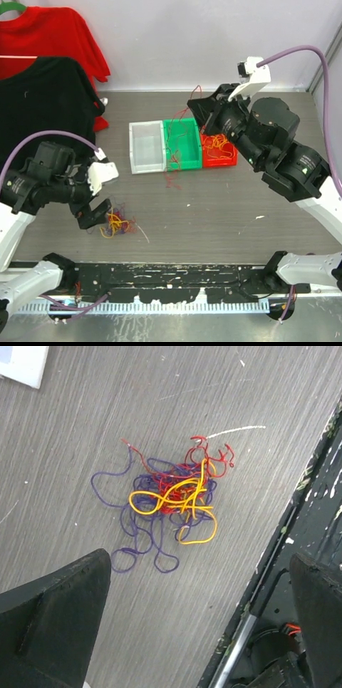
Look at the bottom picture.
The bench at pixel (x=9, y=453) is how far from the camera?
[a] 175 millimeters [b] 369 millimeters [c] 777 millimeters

b

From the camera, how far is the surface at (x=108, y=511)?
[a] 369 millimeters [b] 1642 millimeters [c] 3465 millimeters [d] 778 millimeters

a

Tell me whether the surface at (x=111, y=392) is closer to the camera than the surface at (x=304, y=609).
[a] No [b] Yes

a

